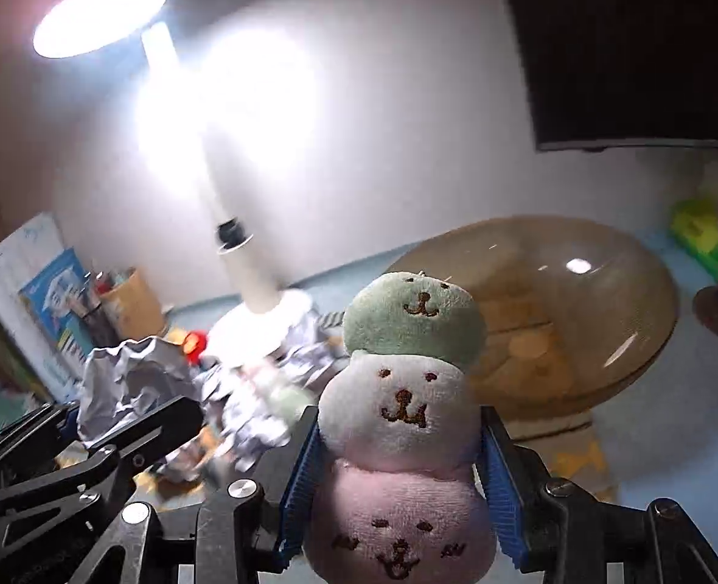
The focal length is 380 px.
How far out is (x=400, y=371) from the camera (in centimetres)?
10.7

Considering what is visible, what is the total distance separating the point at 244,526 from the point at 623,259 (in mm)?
348

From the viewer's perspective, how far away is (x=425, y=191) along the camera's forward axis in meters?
0.46

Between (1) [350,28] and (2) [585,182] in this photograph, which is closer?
(1) [350,28]

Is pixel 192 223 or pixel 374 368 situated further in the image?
pixel 192 223

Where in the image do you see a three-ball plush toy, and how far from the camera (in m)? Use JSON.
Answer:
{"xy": [401, 424], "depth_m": 0.097}

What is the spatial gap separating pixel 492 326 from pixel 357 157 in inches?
10.33

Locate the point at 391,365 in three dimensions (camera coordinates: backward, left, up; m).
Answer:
(-0.110, -0.010, -0.022)

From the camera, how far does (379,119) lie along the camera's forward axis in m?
0.42

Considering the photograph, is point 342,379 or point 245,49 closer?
point 342,379

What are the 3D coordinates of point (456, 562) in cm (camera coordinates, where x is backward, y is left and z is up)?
(-7.3, -2.3, -6.7)

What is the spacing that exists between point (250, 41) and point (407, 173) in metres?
0.27

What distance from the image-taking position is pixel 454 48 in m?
0.36

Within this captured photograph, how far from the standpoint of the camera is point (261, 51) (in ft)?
1.28

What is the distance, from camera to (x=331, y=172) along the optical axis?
0.47m

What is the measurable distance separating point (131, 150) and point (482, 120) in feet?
1.67

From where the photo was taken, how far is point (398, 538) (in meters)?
0.08

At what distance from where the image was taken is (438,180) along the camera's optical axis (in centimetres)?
45.0
